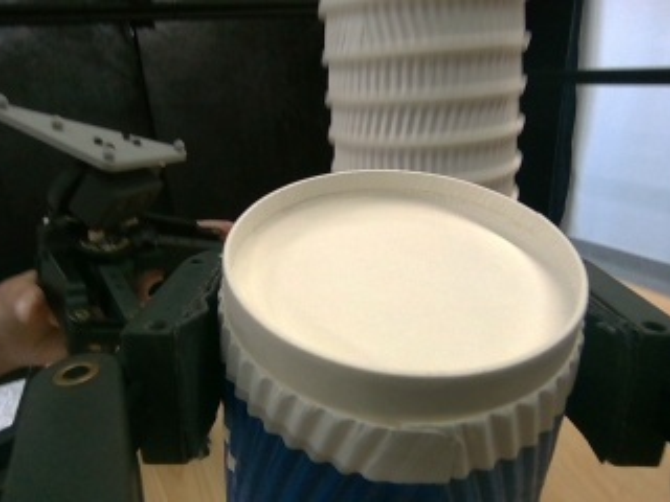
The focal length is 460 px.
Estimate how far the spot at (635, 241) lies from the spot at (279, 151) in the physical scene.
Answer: 1375 millimeters
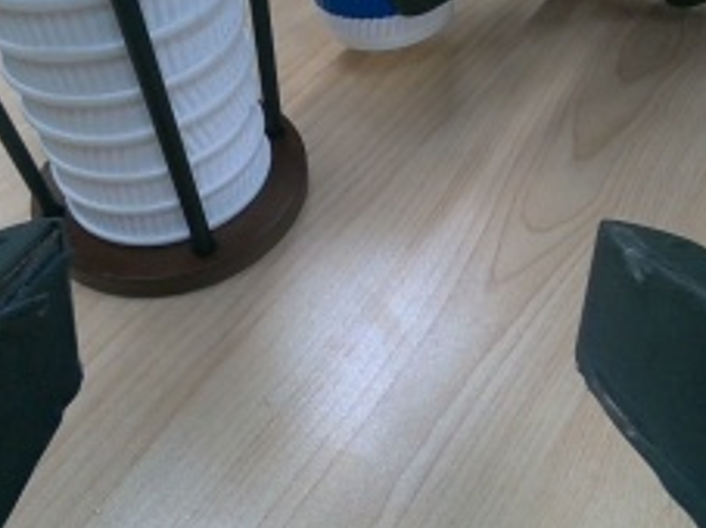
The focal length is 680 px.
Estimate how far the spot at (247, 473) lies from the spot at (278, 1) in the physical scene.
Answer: 263 millimeters
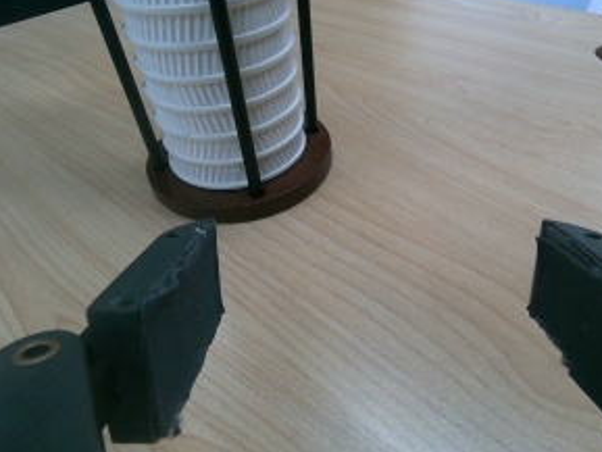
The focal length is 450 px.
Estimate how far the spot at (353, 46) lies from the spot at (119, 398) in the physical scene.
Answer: 386 millimeters
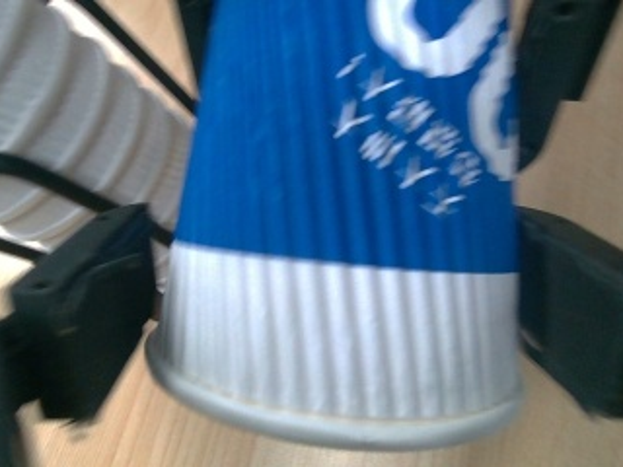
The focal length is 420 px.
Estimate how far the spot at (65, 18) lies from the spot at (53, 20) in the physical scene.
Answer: 7 millimeters
